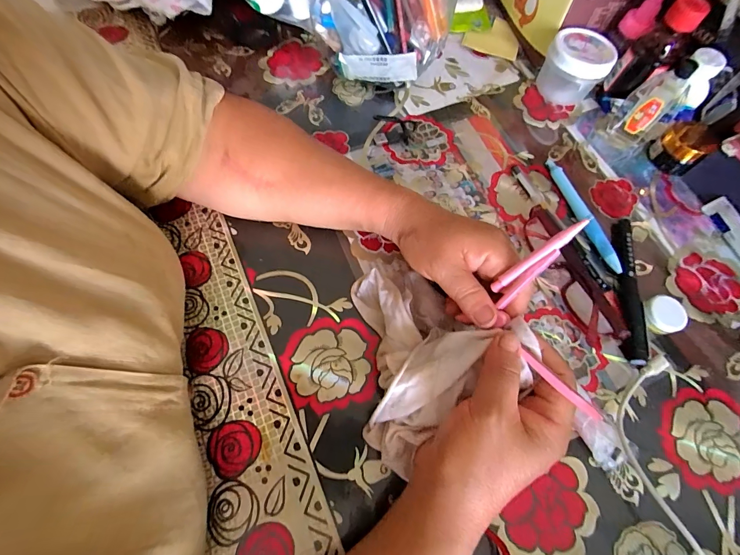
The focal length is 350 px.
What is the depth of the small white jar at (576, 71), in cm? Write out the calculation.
Edge pixels: (595, 31), (553, 105)
Physical size parallel to the image plane ~ 9.4 cm
Size in the image = sqrt((595 - 553)**2 + (105 - 31)**2) = 85 px
Depth = focal length * physical size / size in the image = 350 * 9.4 / 85 = 38.7 cm
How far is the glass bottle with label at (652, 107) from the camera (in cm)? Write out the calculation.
Edge pixels: (612, 141), (696, 61)
Physical size parallel to the image plane ~ 11.6 cm
Size in the image = sqrt((696 - 612)**2 + (141 - 61)**2) = 116 px
Depth = focal length * physical size / size in the image = 350 * 11.6 / 116 = 35.0 cm
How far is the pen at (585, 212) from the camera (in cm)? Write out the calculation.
Edge pixels: (550, 158), (619, 273)
Physical size parallel to the image plane ~ 13.0 cm
Size in the image = sqrt((619 - 550)**2 + (273 - 158)**2) = 134 px
Depth = focal length * physical size / size in the image = 350 * 13.0 / 134 = 34.0 cm
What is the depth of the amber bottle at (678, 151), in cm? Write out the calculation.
Edge pixels: (653, 166), (708, 126)
Physical size parallel to the image plane ~ 7.0 cm
Size in the image = sqrt((708 - 653)**2 + (166 - 126)**2) = 68 px
Depth = focal length * physical size / size in the image = 350 * 7.0 / 68 = 36.0 cm
